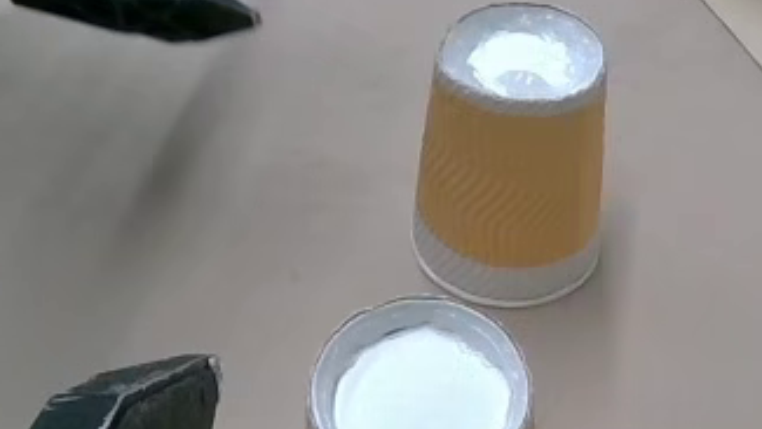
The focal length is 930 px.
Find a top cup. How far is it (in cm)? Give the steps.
Location: (512, 141)
Edge pixels: (503, 306), (516, 6)
Apparent span = √((516 - 503)² + (306 - 6)²) = 300 px
True span ≈ 10.1 cm
Distance from the camera = focal length · true span / apparent span = 930 · 10.1 / 300 = 31.3 cm
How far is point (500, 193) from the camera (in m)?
0.298
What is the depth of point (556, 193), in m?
0.303
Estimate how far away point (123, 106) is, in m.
0.394
